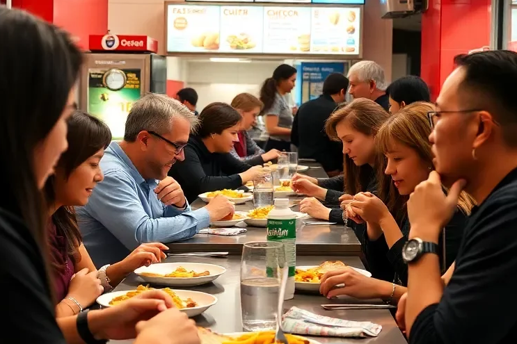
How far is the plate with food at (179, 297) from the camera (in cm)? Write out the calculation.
Endpoints: (103, 294), (212, 305)
True span ≈ 27.1 cm
Span in the image = √((212 - 103)² + (305 - 294)²) = 110 px
Focal length ≈ 760 px
Distance from the camera = focal length · true span / span in the image = 760 · 27.1 / 110 = 187.2 cm
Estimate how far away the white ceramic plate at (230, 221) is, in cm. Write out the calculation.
Endpoints: (211, 222), (245, 218)
True span ≈ 14.9 cm
Span in the image = √((245 - 211)² + (222 - 218)²) = 34 px
Distance from the camera = focal length · true span / span in the image = 760 · 14.9 / 34 = 333.1 cm
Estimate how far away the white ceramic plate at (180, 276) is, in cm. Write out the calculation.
Endpoints: (134, 273), (224, 273)
True span ≈ 26.2 cm
Span in the image = 224 - 134 = 90 px
Distance from the camera = focal length · true span / span in the image = 760 · 26.2 / 90 = 221.2 cm
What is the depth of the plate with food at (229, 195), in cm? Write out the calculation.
Endpoints: (198, 195), (252, 197)
True span ≈ 29.3 cm
Span in the image = √((252 - 198)² + (197 - 195)²) = 54 px
Distance from the camera = focal length · true span / span in the image = 760 · 29.3 / 54 = 412.4 cm
